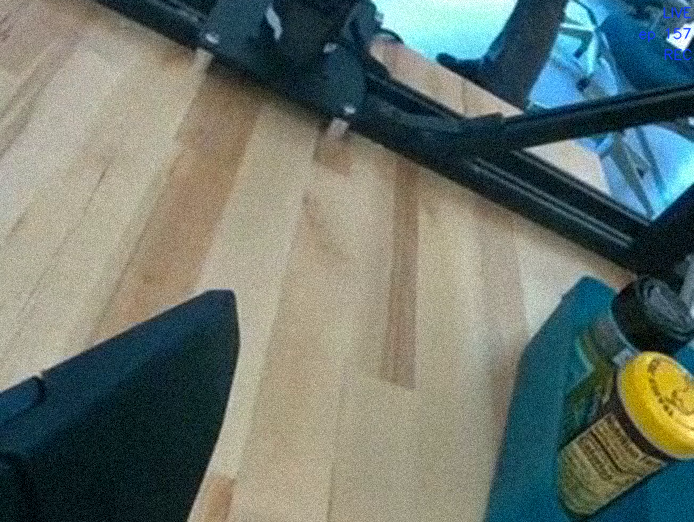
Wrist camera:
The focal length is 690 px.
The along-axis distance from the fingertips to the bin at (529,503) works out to 153 mm.
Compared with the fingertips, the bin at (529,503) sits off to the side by 37 mm to the right.
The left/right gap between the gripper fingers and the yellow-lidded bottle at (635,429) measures 82 mm to the right.
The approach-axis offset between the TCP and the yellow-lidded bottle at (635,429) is 155 mm.
